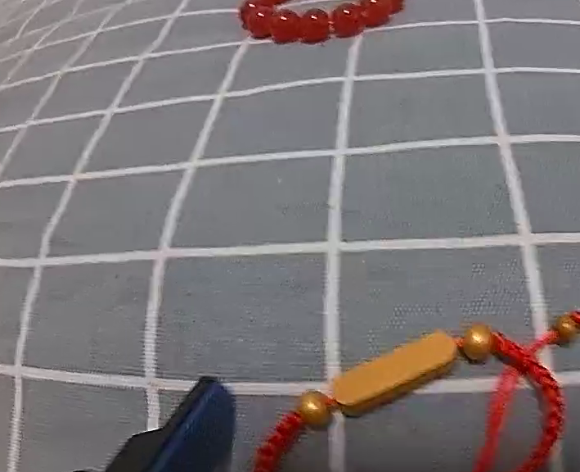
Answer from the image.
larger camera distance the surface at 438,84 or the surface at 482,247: The surface at 438,84
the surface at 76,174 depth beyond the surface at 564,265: 6.7 centimeters
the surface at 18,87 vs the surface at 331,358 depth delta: 12.4 centimeters
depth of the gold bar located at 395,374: 10.4 centimeters
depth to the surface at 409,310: 11.7 centimeters
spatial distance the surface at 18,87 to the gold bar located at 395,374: 24.7 centimeters
